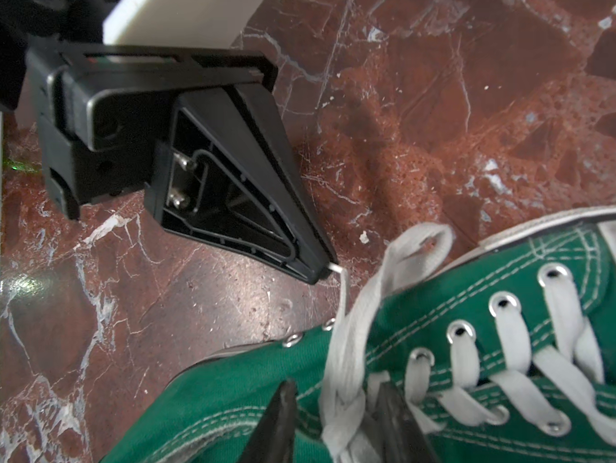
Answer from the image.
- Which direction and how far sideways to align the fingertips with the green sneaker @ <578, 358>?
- Right 3.1 in.
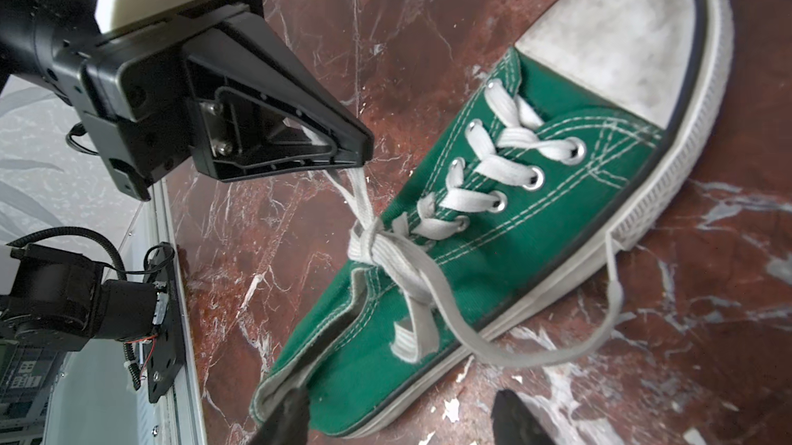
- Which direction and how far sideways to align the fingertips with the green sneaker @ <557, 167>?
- Right 2.5 in.
